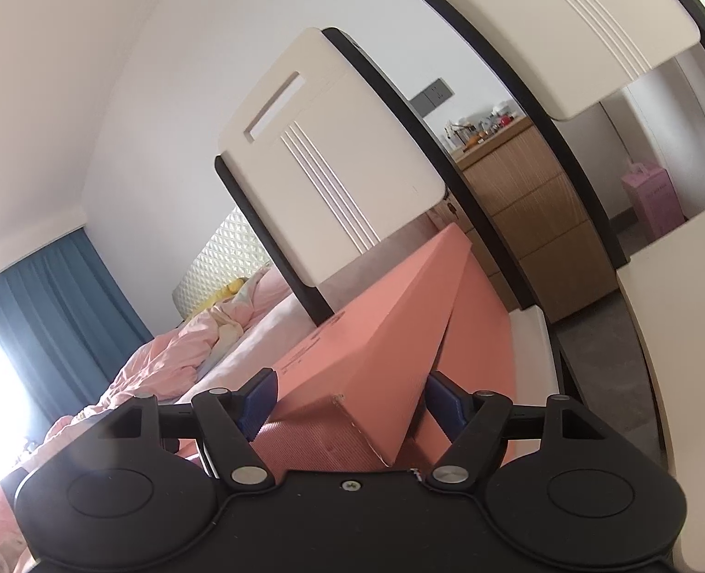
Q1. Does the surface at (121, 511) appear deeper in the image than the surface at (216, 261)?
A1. No.

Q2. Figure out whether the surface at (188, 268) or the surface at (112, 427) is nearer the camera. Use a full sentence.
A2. Looking at the surface at (112, 427) and the surface at (188, 268), the camera sits closer to the surface at (112, 427).

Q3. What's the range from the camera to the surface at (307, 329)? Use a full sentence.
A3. The camera is separated from the surface at (307, 329) by 0.585 meters.

